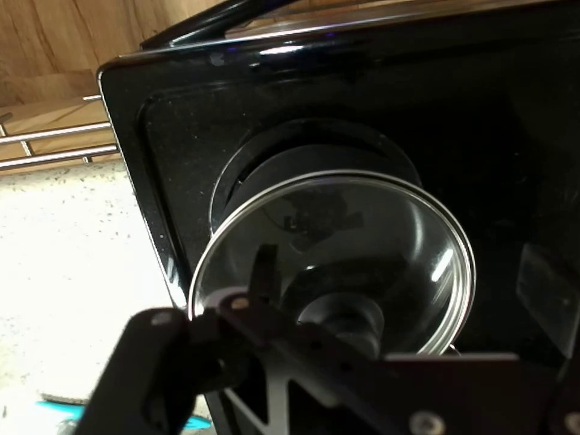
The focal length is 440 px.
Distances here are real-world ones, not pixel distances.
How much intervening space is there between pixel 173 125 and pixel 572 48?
313 mm

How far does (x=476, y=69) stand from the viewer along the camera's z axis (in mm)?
334

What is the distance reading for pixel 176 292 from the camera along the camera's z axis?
40.6 centimetres

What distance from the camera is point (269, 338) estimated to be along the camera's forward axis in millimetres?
97

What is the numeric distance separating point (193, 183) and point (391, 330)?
8.07 inches

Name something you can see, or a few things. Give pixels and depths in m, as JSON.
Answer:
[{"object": "knob", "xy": [344, 311], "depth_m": 0.265}]

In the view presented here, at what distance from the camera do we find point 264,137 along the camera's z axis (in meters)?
0.35

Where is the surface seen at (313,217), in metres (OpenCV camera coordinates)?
(0.019, 0.000, 0.365)

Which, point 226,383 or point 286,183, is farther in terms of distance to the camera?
point 286,183

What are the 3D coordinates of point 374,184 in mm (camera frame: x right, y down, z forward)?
(51, -20, 266)

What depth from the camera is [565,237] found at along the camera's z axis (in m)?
0.40

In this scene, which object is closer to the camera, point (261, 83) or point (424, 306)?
point (261, 83)

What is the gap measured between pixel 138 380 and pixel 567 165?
39.7cm

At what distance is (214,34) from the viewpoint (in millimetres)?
386

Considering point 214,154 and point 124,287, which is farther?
point 124,287

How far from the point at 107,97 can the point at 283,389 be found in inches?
11.66

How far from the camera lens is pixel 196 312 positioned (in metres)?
0.30

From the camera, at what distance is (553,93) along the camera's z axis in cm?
34.3
